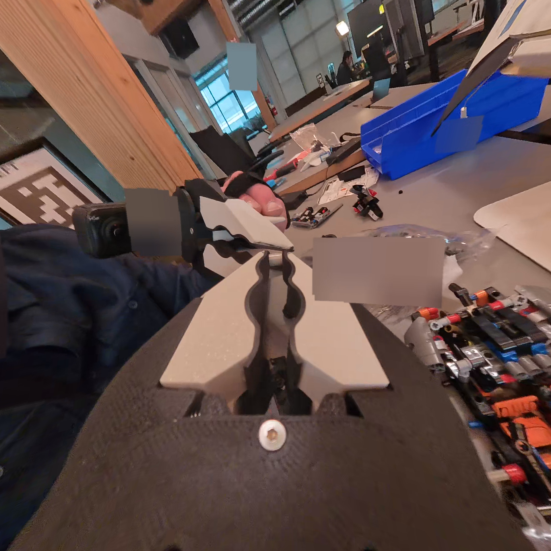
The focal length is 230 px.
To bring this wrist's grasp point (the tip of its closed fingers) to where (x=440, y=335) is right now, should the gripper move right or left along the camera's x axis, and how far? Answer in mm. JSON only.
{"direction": "right", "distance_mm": 150}

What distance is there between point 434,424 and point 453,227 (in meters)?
0.374

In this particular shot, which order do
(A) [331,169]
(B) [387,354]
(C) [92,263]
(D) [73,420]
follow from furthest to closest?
(A) [331,169]
(C) [92,263]
(D) [73,420]
(B) [387,354]

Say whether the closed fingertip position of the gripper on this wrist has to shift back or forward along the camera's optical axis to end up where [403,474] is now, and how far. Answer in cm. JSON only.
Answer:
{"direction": "back", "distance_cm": 10.8}

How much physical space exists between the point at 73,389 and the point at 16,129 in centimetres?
274.9

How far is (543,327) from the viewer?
162 millimetres

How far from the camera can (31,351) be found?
0.275 metres

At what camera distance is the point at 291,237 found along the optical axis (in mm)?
568

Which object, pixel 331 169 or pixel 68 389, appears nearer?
pixel 68 389

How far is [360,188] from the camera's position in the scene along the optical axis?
495 mm

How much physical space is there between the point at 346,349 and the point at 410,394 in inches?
0.77

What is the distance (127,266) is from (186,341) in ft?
1.348

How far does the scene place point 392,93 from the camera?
114.0 cm

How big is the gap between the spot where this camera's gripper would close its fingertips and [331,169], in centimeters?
69.0

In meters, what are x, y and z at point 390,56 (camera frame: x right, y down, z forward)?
(1.931, -3.681, 3.884)

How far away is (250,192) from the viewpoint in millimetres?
207

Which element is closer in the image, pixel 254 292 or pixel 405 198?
pixel 254 292

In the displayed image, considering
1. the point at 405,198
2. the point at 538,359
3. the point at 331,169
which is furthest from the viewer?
the point at 331,169

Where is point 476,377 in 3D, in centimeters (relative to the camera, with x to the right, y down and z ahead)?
(15.2, 7.7, 17.5)

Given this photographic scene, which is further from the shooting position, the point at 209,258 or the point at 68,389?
the point at 68,389

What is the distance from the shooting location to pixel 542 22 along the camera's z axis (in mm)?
202

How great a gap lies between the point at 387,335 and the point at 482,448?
0.583ft

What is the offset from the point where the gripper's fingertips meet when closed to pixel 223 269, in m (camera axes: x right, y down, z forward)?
(-0.044, 0.010, 0.042)

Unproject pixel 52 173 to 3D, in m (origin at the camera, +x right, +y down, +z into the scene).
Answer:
(-0.656, -0.300, 0.679)

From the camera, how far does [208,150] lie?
1341 millimetres

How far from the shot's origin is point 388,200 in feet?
1.566

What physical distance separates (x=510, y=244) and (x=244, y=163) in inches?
64.83
